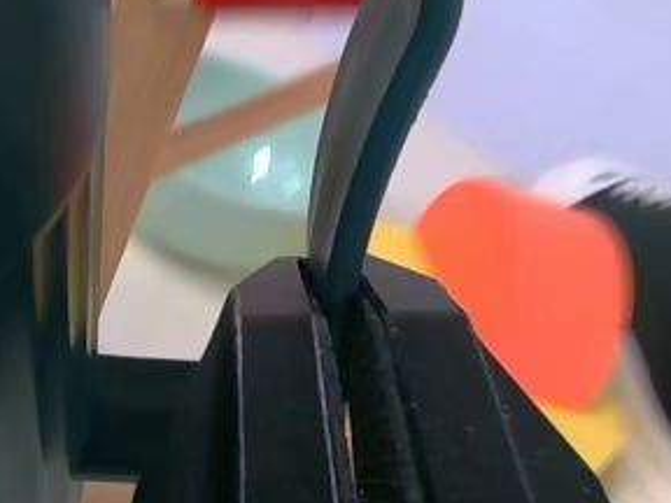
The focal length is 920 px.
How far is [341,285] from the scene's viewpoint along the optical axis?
0.083 m

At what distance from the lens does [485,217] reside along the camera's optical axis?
0.348 metres

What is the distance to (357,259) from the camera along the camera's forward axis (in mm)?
81

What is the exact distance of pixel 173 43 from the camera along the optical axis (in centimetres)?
14.7

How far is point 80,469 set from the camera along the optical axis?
0.307ft

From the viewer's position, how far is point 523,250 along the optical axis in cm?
33.0

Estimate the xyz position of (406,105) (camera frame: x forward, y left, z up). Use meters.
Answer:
(0.070, -0.005, 0.011)

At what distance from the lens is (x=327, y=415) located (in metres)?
0.069

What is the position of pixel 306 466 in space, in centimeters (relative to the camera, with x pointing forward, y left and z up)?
(6.4, 0.2, -1.5)

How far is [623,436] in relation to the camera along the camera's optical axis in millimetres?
341

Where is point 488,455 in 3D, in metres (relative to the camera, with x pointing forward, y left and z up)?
(0.066, -0.010, -0.014)

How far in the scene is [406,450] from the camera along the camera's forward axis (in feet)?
0.214
